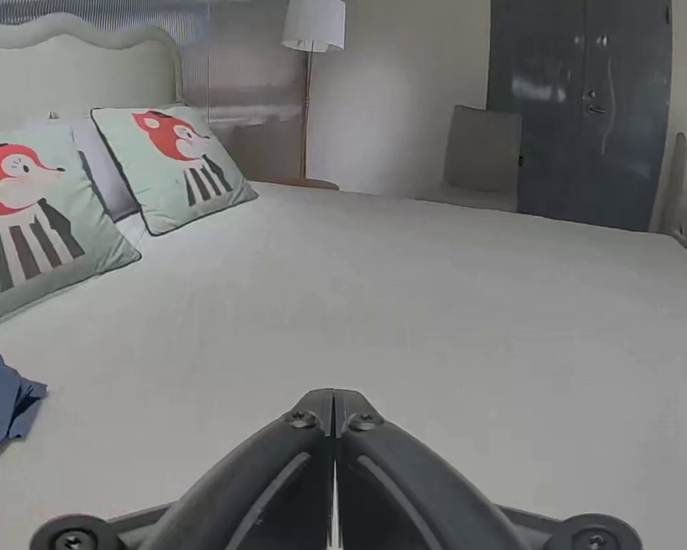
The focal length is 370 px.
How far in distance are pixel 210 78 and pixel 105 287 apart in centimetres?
145.6

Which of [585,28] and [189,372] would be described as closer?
[189,372]

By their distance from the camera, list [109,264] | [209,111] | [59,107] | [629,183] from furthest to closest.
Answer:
[629,183], [209,111], [59,107], [109,264]

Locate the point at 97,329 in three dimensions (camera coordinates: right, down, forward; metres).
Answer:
(-0.366, 0.090, 0.477)

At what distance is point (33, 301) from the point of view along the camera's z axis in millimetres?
497

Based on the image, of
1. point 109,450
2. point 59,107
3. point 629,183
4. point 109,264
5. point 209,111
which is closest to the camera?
point 109,450

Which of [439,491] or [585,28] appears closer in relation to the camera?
[439,491]

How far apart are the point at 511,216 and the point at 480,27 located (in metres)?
1.885

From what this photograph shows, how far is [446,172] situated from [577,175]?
1.323 metres

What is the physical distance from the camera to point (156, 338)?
0.476 m

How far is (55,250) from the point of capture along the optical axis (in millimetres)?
530

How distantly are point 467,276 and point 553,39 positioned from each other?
239.2cm

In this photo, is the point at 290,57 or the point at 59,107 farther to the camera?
the point at 290,57

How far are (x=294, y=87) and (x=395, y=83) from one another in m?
0.738

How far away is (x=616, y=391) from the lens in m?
0.385

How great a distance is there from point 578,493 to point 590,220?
9.130 feet

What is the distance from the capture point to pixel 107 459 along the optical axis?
0.291 meters

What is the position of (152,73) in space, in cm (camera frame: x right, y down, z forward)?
(-75.4, -76.8, 118.6)

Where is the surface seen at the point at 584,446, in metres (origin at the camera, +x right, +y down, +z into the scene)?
(0.253, 0.190, 0.318)

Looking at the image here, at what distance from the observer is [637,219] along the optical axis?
2283mm

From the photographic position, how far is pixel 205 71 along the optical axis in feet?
5.146

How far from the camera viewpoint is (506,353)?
1.562 ft

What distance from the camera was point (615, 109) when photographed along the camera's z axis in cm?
201.8
